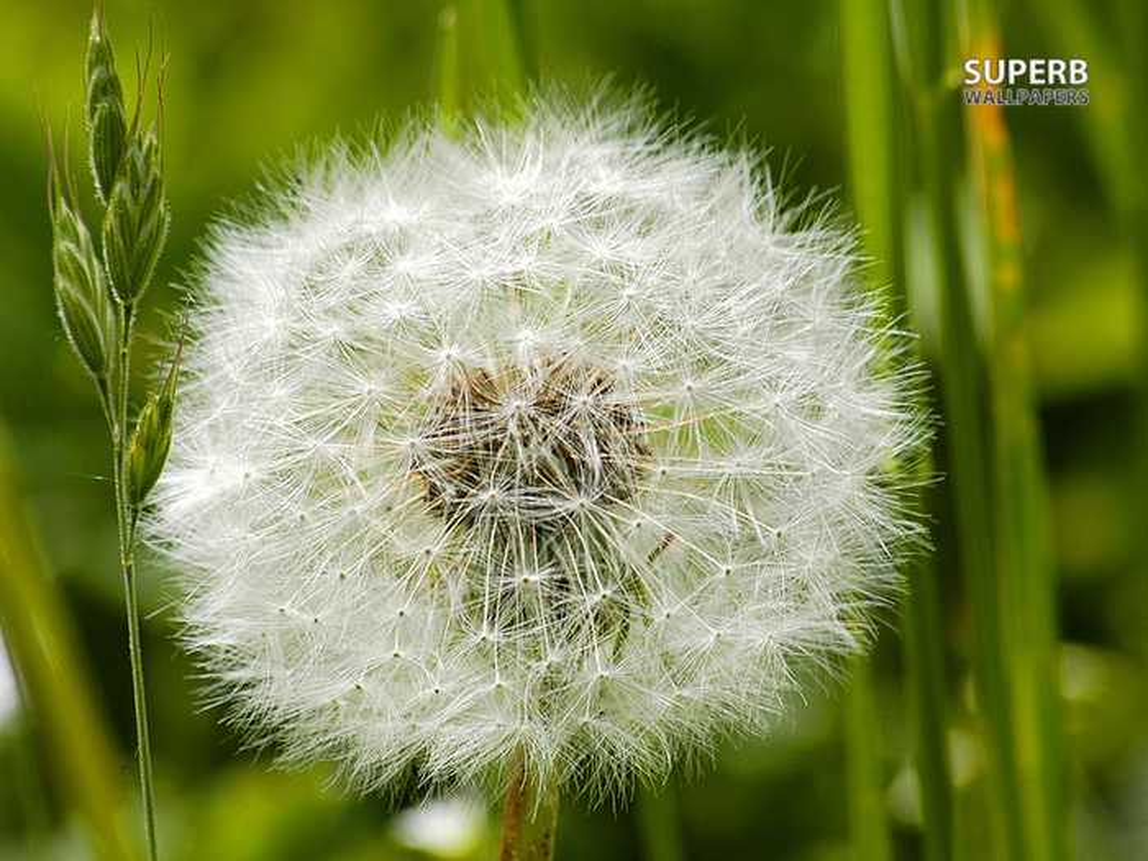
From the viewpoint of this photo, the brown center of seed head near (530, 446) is 11 cm away.
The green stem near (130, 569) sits 9 cm from the camera.
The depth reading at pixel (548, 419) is 11 cm.
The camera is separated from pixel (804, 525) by 11 cm.
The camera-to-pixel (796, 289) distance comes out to 12 cm.
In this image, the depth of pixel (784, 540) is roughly 11 cm.
